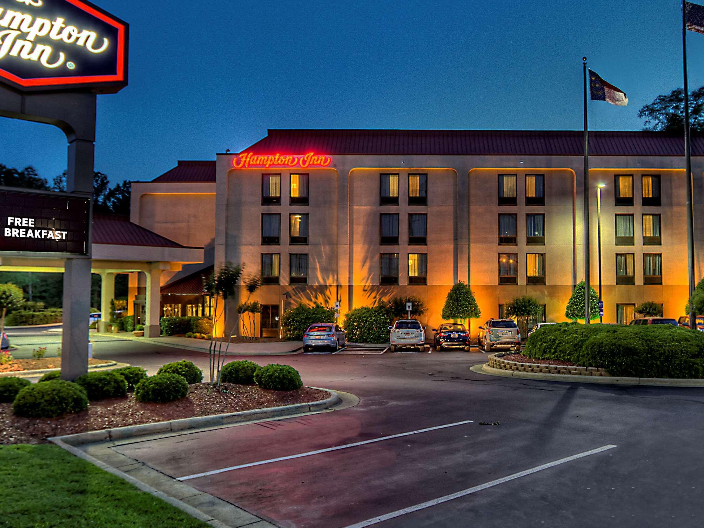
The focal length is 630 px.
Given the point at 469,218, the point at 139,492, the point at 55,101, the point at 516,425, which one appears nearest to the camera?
the point at 139,492

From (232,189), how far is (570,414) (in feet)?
114

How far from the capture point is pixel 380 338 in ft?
128

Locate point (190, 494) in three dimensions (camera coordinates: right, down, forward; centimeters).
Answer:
(-192, 281, 806)

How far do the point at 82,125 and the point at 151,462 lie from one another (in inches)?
343

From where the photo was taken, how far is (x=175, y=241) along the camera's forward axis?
1980 inches

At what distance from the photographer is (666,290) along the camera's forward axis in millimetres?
41289

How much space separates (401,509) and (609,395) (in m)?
10.2

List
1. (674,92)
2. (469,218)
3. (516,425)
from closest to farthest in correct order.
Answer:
1. (516,425)
2. (469,218)
3. (674,92)

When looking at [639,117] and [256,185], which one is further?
[639,117]

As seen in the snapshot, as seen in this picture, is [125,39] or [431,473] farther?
[125,39]

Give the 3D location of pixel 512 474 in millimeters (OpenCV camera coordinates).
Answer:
(2239, 2914, 8604)

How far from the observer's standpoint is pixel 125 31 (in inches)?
634

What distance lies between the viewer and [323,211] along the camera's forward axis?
43271 millimetres

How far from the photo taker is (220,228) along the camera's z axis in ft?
143

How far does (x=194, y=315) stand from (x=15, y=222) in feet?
110

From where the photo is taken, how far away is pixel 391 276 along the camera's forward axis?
42500 millimetres

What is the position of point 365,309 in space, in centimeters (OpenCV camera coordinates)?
(100, 289, 4023)

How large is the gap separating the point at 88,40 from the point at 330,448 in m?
11.0

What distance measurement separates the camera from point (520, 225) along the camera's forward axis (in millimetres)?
42384

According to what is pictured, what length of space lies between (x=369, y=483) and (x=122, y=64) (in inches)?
467

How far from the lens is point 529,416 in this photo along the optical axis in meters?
12.9

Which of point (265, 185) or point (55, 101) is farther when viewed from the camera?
point (265, 185)
